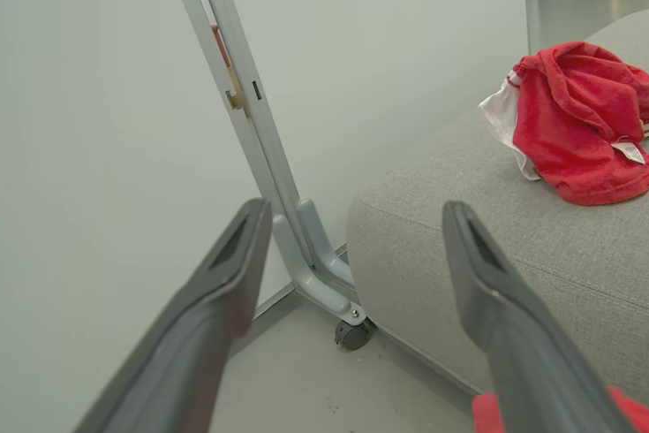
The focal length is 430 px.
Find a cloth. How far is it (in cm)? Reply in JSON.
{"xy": [573, 112], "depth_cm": 43.2}
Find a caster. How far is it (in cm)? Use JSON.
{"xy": [353, 335], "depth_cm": 81.8}
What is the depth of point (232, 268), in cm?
7.9
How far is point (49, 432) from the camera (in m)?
0.674
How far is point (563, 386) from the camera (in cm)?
6.3
